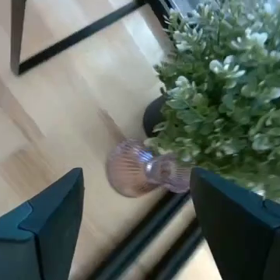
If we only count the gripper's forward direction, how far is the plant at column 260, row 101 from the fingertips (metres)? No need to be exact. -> around 0.04 m
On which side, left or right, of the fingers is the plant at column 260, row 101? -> right
